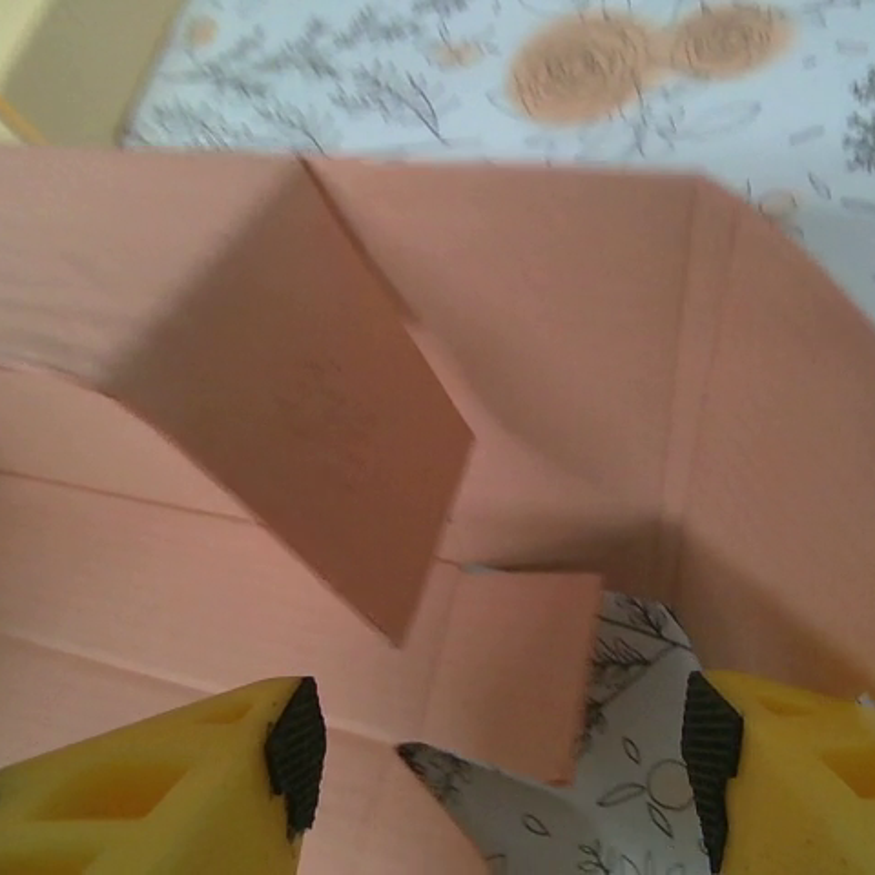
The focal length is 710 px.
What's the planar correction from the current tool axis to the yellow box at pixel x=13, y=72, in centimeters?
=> To center the yellow box at pixel x=13, y=72 on the tool axis, the gripper moves 14.7 cm to the left and 8.2 cm up.
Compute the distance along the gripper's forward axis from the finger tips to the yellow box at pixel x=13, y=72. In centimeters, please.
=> Measured along the approach axis, the fingertips are short of the yellow box at pixel x=13, y=72 by 17.3 cm.
